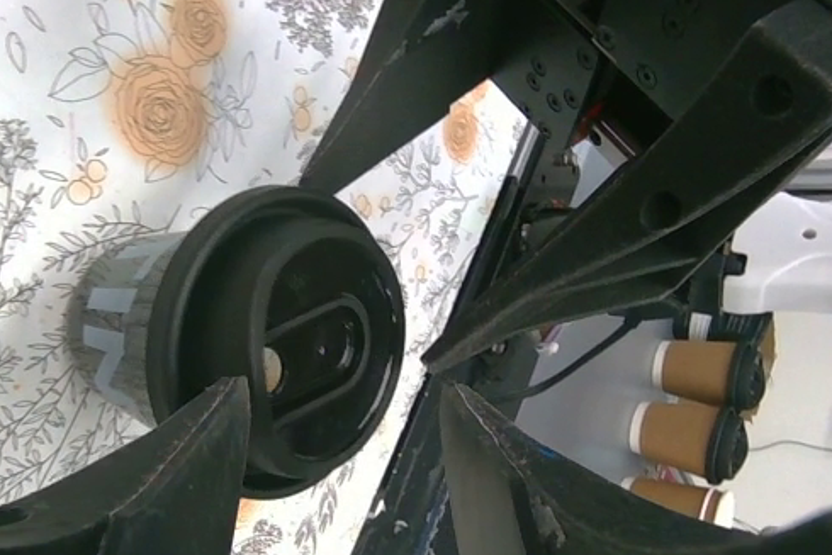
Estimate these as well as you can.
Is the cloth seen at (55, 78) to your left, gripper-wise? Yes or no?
yes

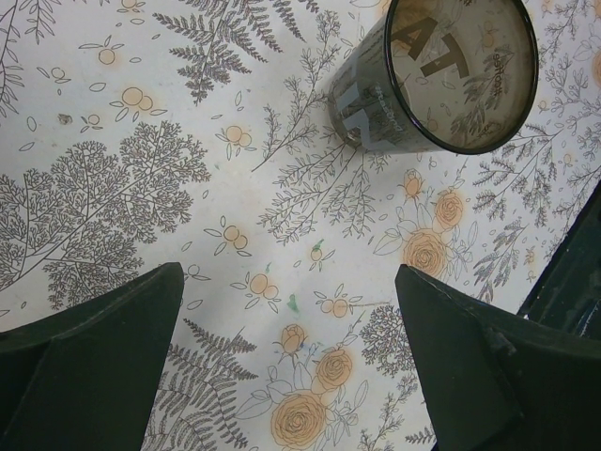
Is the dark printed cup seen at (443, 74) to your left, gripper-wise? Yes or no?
no

